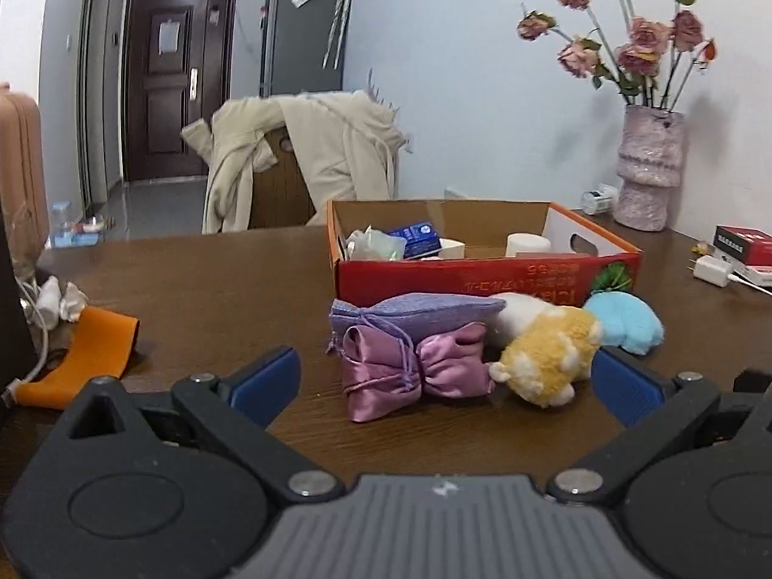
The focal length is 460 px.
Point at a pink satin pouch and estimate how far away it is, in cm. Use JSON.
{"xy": [413, 376], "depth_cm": 29.7}
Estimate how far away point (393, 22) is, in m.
2.12
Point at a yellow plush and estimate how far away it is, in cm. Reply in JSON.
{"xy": [550, 356], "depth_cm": 30.2}
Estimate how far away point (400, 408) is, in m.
0.31
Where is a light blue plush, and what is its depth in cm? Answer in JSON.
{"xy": [626, 322], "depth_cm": 40.3}
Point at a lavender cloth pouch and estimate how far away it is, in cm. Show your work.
Pixel: (413, 312)
Edge pixels: (331, 323), (496, 314)
Span in the image = sqrt((496 - 331)^2 + (323 - 314)^2) = 165 px
Actual span: about 12.7 cm
Distance = focal length * actual span / span in the image = 460 * 12.7 / 165 = 35.4 cm
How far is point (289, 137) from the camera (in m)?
1.13
